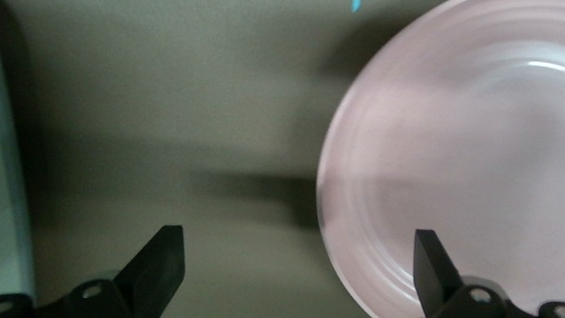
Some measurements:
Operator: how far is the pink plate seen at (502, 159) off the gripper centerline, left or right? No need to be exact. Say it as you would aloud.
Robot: One hundred two millimetres right.
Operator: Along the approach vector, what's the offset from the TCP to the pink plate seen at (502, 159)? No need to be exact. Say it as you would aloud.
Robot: Thirty-nine millimetres.
